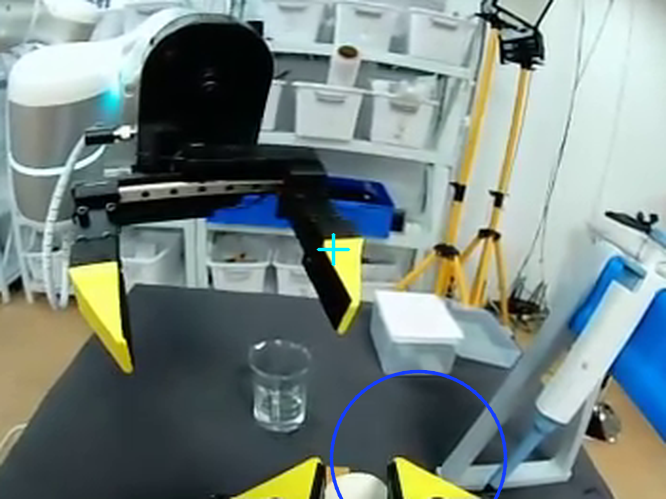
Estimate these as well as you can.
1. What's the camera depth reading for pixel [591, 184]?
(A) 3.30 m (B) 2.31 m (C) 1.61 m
(B)
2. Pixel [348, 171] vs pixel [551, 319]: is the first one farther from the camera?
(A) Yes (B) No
(A)
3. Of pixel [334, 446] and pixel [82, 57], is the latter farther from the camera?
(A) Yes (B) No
(B)
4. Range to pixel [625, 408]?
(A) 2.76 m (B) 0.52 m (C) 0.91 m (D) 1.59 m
(D)
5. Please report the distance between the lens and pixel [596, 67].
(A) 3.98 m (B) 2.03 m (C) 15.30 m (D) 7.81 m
(B)
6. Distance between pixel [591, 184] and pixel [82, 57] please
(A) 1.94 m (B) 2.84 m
(B)
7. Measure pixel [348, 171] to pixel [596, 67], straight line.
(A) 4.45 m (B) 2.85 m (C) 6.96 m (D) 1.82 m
(D)
